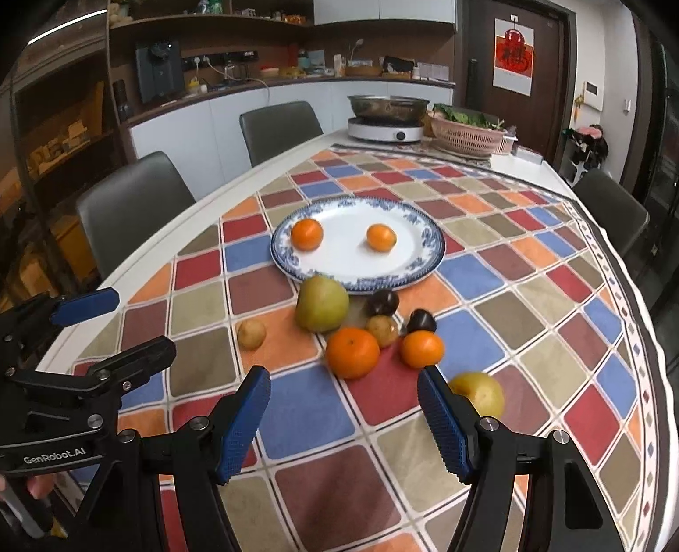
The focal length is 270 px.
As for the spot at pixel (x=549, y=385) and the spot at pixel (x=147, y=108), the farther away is the spot at pixel (x=147, y=108).
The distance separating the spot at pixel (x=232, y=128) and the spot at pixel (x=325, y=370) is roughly 123.6 cm.
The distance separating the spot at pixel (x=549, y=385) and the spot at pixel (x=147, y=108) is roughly 161.0 cm.
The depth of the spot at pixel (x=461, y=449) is 6.3 cm.
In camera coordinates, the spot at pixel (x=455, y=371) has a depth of 20.2 cm.
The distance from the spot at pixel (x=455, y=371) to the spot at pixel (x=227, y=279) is 26.5 cm.
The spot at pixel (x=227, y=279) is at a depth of 30.4 cm.
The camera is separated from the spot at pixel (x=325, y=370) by 21.2 cm.
